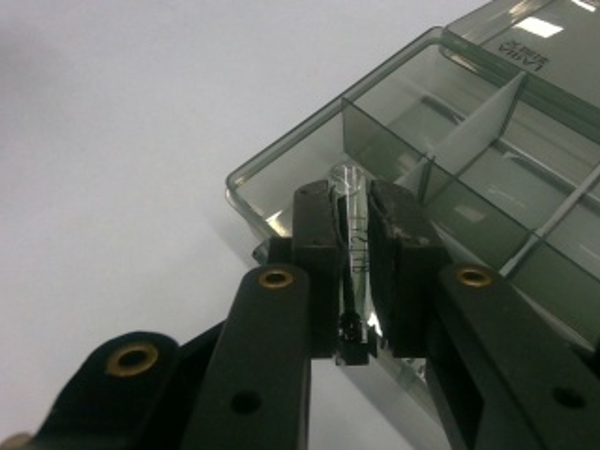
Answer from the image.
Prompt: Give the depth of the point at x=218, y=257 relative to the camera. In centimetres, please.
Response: 19 centimetres.

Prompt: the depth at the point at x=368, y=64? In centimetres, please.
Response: 24 centimetres.

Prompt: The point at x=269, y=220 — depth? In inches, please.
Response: 8 inches.

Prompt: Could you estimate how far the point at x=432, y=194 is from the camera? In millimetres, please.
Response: 167 millimetres.

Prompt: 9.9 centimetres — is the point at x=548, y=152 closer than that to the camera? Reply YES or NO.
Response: NO.

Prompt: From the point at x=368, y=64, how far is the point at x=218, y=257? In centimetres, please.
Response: 15 centimetres.

